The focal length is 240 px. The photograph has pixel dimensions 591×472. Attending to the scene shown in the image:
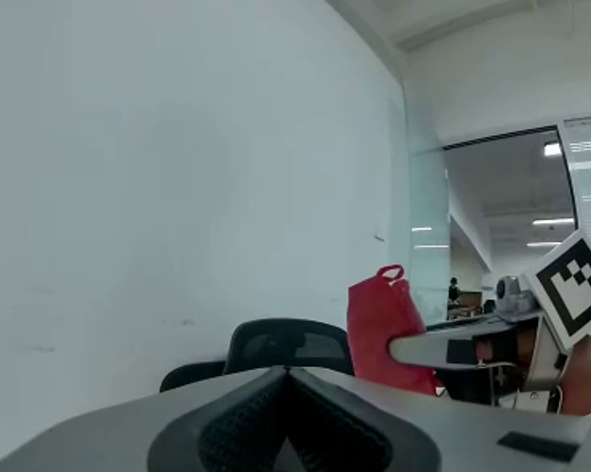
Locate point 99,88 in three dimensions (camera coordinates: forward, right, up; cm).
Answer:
(37.3, -40.2, 31.7)

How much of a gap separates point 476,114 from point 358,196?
1.59 metres

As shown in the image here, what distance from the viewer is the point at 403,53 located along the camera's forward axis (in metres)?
2.05

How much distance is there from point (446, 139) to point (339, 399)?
219.6cm

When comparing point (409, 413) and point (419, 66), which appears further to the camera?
point (419, 66)

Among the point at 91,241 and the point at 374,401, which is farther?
the point at 91,241

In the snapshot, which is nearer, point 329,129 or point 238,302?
point 238,302

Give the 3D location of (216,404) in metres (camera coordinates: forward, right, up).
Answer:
(0.070, -0.027, -0.059)

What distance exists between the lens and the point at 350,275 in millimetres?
870

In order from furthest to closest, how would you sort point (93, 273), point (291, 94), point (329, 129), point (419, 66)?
point (419, 66) > point (329, 129) > point (291, 94) > point (93, 273)

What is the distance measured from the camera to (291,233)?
69.4 cm

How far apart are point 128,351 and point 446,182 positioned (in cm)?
210.6

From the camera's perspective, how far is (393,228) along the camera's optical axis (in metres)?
1.13

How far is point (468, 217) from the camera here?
11.433 feet

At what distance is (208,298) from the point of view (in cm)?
50.7

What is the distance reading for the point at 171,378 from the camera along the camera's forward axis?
397mm

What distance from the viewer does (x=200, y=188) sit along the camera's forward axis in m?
0.52

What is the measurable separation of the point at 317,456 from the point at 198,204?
52.2 cm

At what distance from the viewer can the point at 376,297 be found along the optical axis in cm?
21.8

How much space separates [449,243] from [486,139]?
2.870 ft

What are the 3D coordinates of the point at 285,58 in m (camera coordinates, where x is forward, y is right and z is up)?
(0.748, -0.031, 0.631)

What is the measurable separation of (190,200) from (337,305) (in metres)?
0.58

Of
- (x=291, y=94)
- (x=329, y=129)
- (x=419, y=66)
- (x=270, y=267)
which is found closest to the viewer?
(x=270, y=267)
